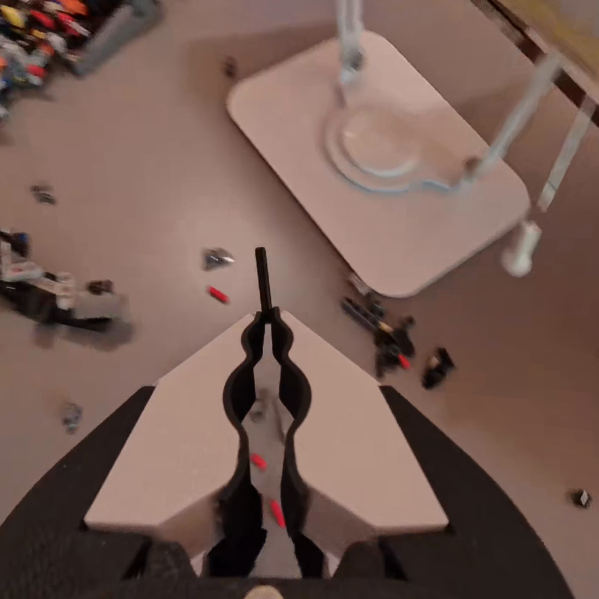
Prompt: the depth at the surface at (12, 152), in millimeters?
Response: 293mm

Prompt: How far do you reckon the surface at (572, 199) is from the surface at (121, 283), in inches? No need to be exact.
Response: 15in

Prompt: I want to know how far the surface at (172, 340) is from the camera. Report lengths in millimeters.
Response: 253mm

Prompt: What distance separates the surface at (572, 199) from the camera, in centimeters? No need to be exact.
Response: 35cm

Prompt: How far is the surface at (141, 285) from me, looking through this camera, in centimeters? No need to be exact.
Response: 27cm

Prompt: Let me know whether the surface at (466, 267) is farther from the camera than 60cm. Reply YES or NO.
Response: NO

